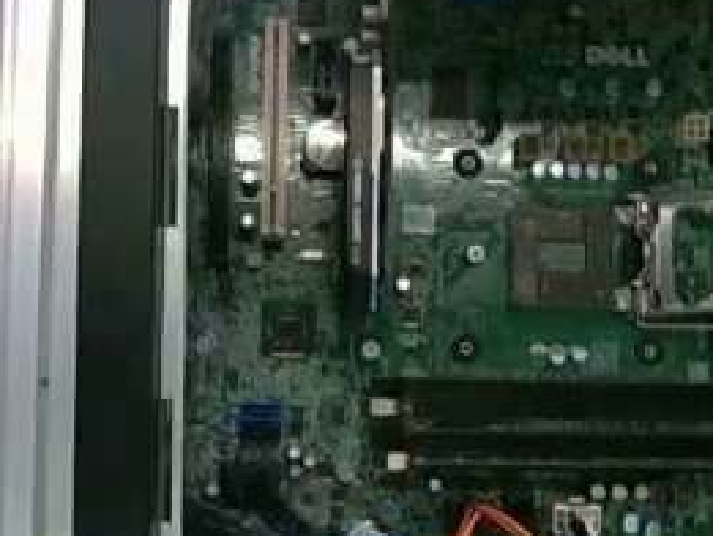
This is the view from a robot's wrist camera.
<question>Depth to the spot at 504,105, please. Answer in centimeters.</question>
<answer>45.4cm</answer>
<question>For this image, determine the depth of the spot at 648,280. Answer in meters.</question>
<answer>0.439m</answer>
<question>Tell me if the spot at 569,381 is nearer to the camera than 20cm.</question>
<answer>No</answer>
